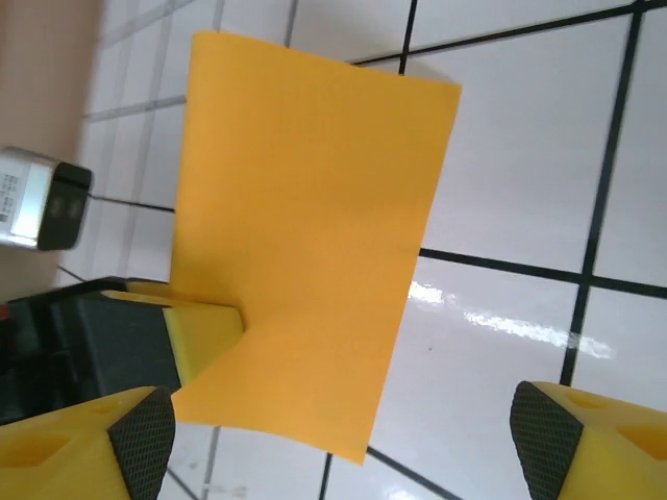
<question>pointing line of jaws within 0.014 m of the paper @ x=314, y=153
Answer yes or no.</question>
<answer>No</answer>
<question>For this image, determine the depth of the paper @ x=314, y=153.</question>
<answer>0.203 m</answer>
